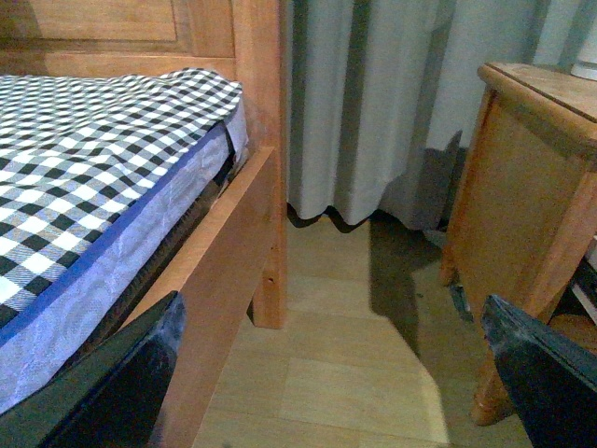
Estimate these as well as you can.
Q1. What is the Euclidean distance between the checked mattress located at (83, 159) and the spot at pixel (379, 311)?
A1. Estimated: 69.0 cm.

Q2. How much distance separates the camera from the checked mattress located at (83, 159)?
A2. 25.4 cm or so.

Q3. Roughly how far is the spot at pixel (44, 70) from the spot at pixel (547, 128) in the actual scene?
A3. Straight line: 71.3 cm.

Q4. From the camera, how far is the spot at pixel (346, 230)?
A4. The camera is 112.0 cm from the spot at pixel (346, 230).

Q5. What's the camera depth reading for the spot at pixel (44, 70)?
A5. It's 55.7 cm away.

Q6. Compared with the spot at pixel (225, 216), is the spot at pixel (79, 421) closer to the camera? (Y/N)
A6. Y

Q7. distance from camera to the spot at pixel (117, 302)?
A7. About 23.3 cm from the camera.

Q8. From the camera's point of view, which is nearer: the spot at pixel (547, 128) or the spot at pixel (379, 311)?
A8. The spot at pixel (547, 128) is nearer.

